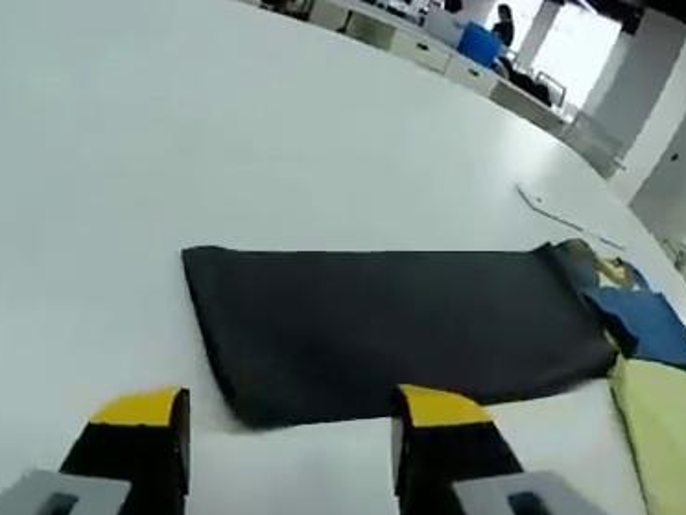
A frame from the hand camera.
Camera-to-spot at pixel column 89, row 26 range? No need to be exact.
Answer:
Roughly 14 inches.
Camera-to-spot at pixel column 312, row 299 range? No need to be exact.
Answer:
Roughly 8 inches.
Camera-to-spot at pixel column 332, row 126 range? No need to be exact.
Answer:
Roughly 14 inches.
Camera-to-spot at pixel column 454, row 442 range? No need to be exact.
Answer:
Roughly 3 inches.
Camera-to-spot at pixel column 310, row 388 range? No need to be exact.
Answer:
Roughly 6 inches.
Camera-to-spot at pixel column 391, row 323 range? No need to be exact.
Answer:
Roughly 8 inches.
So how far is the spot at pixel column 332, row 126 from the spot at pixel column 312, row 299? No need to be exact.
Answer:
Roughly 9 inches.
